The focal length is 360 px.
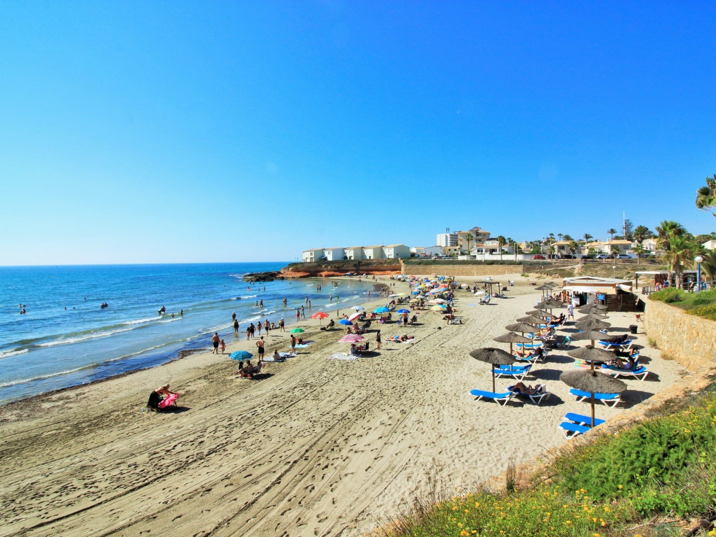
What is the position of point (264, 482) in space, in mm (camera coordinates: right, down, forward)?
(-1990, 4580, 7764)

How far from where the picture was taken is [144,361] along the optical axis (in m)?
20.4

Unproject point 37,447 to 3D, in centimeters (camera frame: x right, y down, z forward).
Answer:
(-903, 509, 1055)

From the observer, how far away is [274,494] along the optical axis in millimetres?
7326

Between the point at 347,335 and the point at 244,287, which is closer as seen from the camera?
the point at 347,335

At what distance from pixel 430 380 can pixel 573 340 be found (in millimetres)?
7091

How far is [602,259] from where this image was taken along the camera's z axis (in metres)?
62.0

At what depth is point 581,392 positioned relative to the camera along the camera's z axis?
10.6 meters

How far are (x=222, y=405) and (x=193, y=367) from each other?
6.52 meters

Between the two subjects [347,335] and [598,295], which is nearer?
[347,335]

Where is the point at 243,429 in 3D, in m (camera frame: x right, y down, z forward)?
(-3.26, 4.64, 10.45)

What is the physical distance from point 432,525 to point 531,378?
33.5 ft

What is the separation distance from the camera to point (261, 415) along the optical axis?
37.5ft

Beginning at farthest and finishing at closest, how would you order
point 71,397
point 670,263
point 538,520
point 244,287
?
point 244,287 → point 670,263 → point 71,397 → point 538,520

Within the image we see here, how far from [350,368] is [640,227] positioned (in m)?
67.2

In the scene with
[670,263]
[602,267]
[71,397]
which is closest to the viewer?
[71,397]

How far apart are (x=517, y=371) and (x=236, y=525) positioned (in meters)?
10.1

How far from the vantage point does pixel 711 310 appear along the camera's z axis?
11.5 metres

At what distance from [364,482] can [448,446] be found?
2311mm

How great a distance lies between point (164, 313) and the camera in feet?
126

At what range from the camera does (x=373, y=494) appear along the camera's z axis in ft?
23.0

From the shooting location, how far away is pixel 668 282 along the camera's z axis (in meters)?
25.7

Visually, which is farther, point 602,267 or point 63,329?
point 602,267
